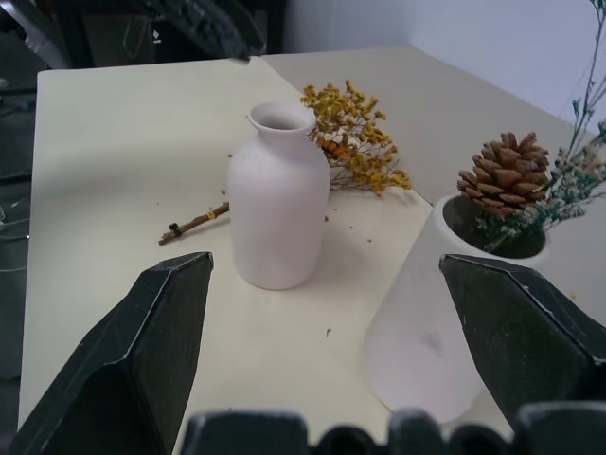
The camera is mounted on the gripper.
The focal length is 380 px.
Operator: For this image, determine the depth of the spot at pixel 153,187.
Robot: 41.0 centimeters
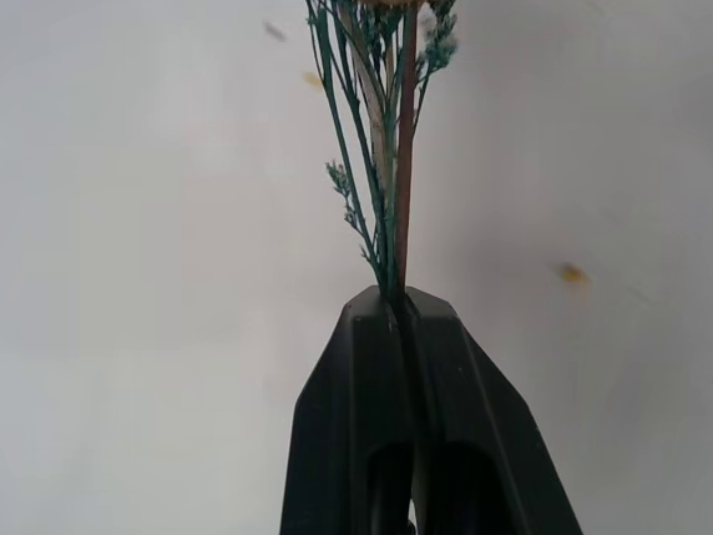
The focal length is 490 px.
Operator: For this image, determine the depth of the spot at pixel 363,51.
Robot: 9.4 centimeters
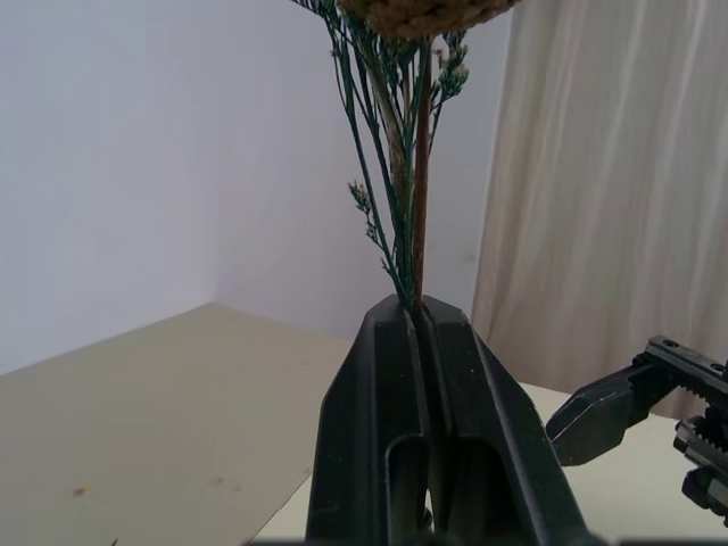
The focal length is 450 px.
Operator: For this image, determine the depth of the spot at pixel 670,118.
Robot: 98.5 centimeters
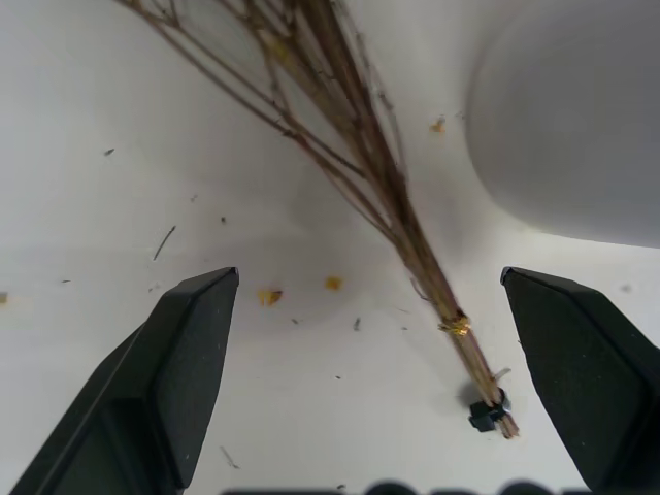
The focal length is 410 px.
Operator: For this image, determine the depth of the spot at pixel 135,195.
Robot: 12.4 centimeters
